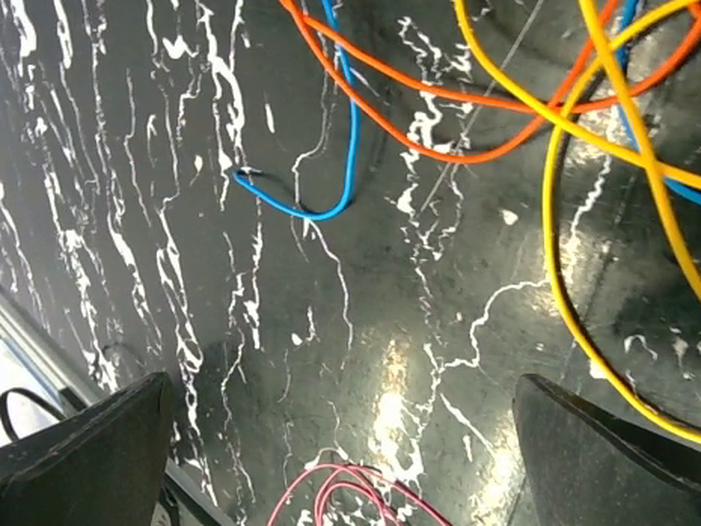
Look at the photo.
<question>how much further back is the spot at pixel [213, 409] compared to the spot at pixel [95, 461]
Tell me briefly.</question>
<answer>About 252 millimetres.</answer>
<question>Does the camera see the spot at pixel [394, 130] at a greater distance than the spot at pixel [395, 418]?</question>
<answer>no</answer>
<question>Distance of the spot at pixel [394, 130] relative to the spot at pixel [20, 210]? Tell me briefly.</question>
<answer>About 417 millimetres apart.</answer>
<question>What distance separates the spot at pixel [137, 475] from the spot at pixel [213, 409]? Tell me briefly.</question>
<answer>Around 240 millimetres, point to point.</answer>
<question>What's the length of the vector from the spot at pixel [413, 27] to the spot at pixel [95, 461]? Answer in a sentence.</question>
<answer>It's about 135 millimetres.</answer>
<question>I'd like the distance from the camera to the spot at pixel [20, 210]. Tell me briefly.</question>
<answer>Looks like 482 millimetres.</answer>
